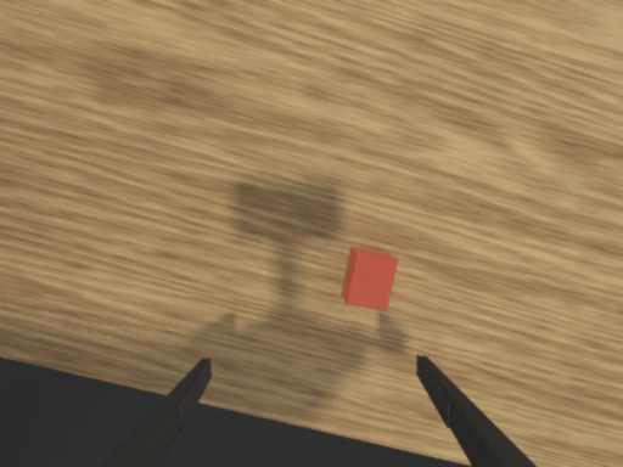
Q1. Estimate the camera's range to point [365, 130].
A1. 23.0cm

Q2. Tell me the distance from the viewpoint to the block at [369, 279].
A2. 21.7cm

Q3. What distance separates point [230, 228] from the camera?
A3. 23.9cm

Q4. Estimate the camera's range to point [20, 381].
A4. 115.0cm

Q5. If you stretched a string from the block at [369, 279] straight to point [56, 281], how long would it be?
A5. 24.9cm

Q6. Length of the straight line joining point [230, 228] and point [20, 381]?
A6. 150.0cm

